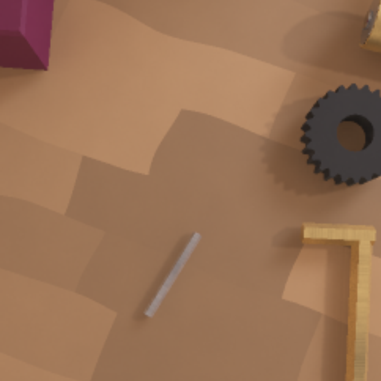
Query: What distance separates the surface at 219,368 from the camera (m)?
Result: roughly 0.224 meters
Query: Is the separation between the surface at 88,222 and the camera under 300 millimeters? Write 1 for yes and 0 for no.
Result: 1
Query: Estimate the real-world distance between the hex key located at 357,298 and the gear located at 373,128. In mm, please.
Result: roughly 67 millimeters
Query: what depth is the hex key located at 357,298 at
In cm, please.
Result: roughly 22.2 centimeters
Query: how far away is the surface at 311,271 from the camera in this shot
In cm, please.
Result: roughly 23.0 centimeters
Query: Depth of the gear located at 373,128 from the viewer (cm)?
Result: roughly 22.7 centimeters
